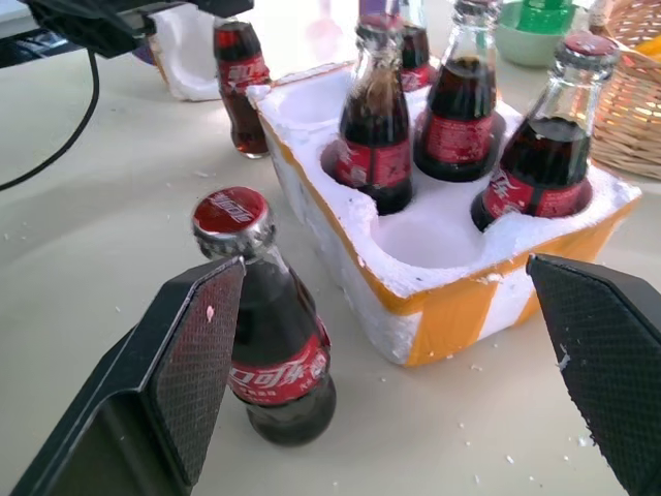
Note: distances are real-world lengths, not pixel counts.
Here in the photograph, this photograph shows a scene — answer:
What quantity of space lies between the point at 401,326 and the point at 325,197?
91 mm

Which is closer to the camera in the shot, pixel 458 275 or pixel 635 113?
pixel 458 275

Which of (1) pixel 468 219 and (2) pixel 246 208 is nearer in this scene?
(2) pixel 246 208

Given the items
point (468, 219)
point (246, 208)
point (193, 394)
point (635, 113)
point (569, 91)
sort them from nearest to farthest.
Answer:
point (193, 394) → point (246, 208) → point (569, 91) → point (468, 219) → point (635, 113)

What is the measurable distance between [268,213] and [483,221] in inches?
6.53

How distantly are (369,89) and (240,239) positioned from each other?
14.5 cm

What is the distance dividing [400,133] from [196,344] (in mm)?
221

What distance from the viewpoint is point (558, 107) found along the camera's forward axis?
0.677 feet

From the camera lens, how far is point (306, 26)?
0.503 meters

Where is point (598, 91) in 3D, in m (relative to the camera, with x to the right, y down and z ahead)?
(0.137, -0.078, 0.202)

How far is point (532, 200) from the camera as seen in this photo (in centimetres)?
23.1

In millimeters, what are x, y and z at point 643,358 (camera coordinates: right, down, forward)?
(51, 18, 64)

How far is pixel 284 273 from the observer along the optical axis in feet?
0.547

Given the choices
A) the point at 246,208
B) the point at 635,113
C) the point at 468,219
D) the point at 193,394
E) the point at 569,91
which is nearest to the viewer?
the point at 193,394

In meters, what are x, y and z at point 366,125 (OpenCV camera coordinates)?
(0.026, -0.075, 0.251)

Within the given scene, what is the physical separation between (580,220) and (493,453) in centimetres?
14.8

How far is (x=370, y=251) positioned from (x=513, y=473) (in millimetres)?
159

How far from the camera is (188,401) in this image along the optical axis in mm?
68

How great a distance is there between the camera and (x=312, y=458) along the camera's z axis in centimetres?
24.8

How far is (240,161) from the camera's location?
1.523ft

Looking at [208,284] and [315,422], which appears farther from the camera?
[315,422]

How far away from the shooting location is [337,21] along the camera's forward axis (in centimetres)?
50.7

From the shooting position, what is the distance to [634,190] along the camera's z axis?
0.787 feet
